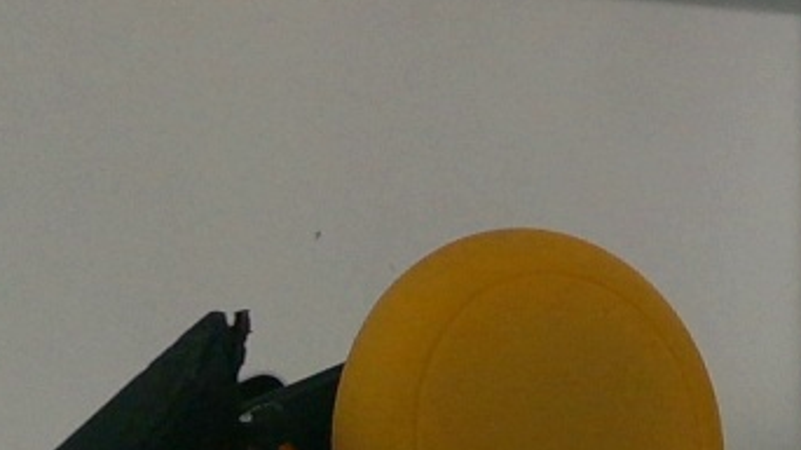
**Question:** The gripper needs to line up with the yellow button at 528,437; what side-to-side move does that take?
**Answer:** Left by 5 mm

